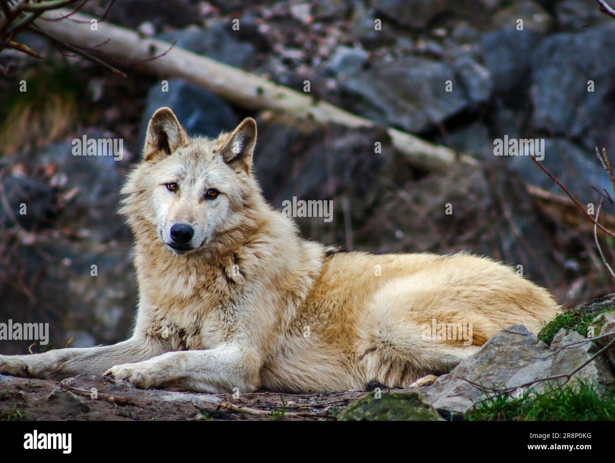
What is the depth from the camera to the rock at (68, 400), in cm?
399.4
